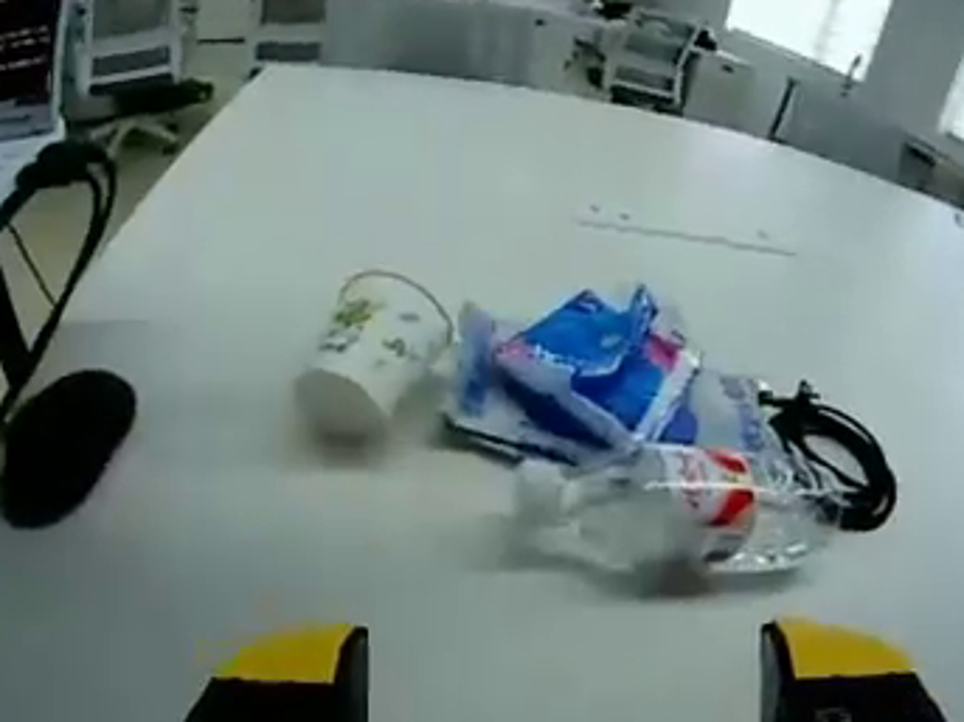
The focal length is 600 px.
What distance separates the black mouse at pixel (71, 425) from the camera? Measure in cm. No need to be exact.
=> approximately 23 cm
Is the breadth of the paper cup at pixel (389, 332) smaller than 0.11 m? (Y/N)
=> Y
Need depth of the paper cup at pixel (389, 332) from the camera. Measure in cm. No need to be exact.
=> approximately 30 cm
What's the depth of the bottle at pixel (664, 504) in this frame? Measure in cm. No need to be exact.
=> approximately 27 cm
